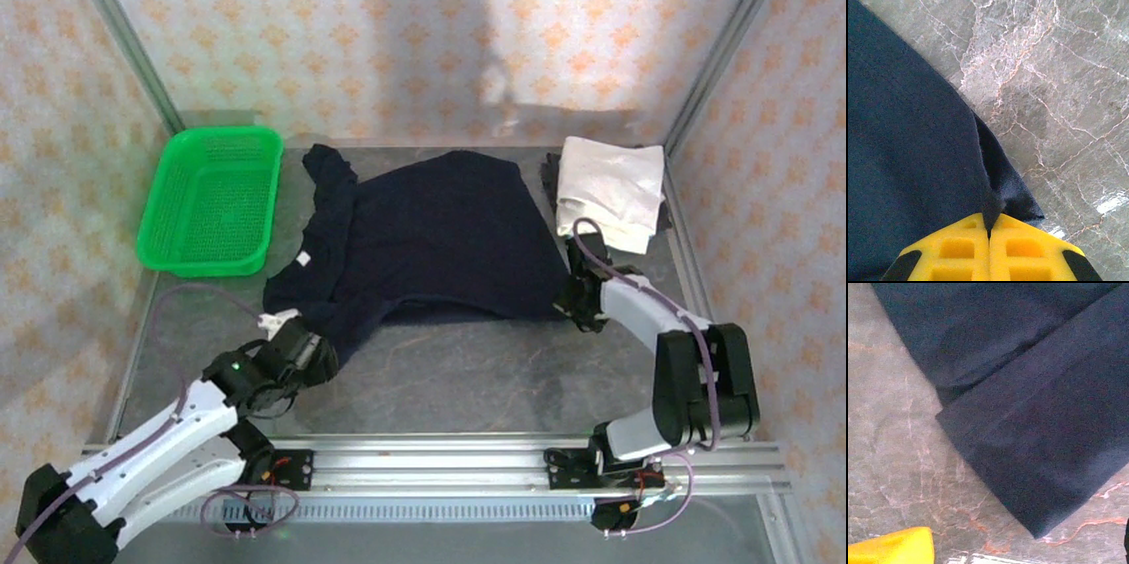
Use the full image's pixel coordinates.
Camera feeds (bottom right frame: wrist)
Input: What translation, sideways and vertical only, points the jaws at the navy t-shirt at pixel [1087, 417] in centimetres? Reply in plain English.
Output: You'd go 3.3 centimetres right and 0.5 centimetres up.
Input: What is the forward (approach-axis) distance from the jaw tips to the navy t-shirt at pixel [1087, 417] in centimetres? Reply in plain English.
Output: Roughly 7.9 centimetres ahead of the tips.
